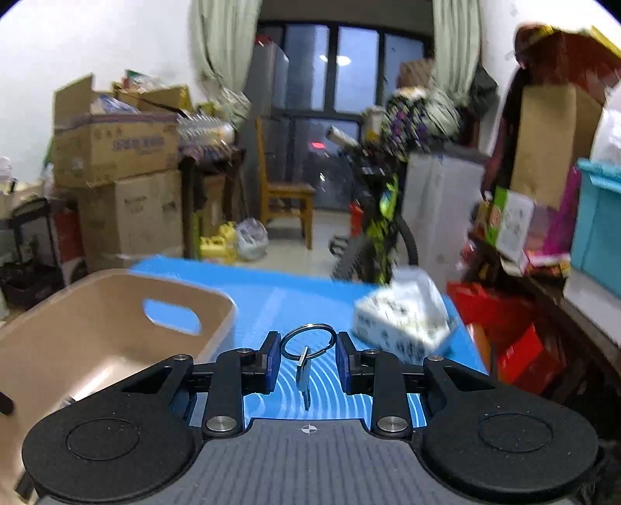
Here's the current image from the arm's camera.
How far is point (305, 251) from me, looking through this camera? About 211 centimetres
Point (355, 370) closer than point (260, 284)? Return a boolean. True
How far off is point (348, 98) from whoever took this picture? About 263 centimetres
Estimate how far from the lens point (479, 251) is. About 105 centimetres
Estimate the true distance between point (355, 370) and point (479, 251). About 118 centimetres
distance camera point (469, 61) About 134 centimetres
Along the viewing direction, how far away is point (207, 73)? About 152 centimetres
